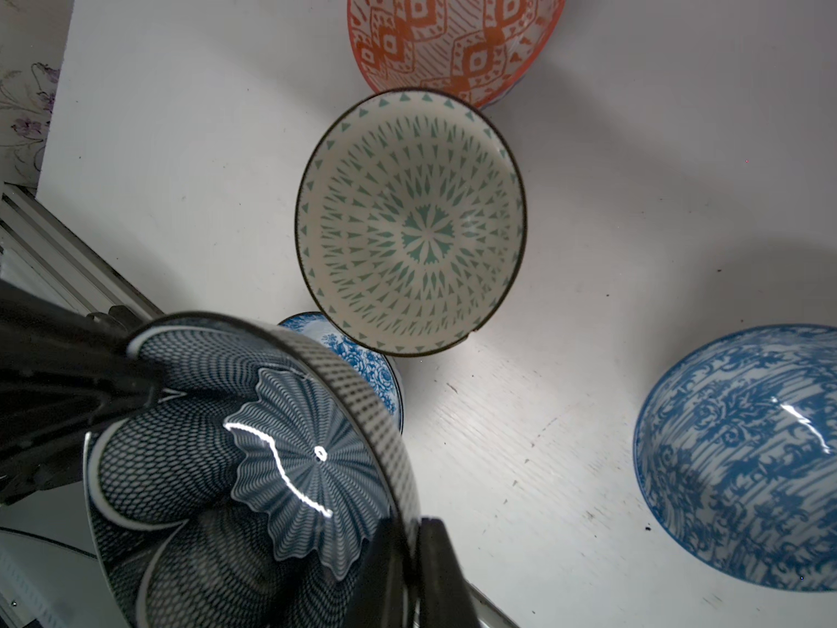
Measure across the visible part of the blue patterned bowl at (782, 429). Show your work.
True size ≈ 11.6 cm
Edge pixels: (780, 325), (780, 588)
Size in pixels = 588 - 325 = 263 px
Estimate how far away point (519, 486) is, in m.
0.27
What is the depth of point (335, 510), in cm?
13.6
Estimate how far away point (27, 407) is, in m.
0.10
